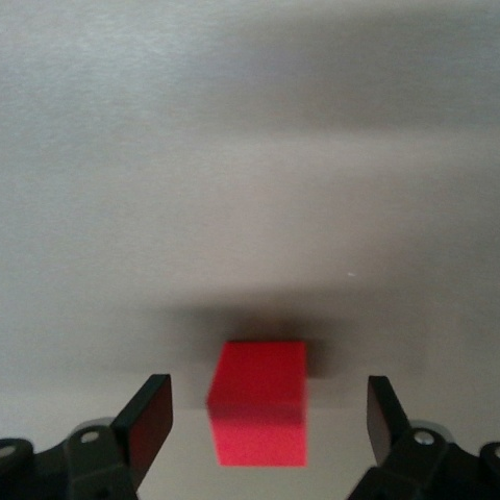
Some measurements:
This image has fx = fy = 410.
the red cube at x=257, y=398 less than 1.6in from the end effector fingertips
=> yep
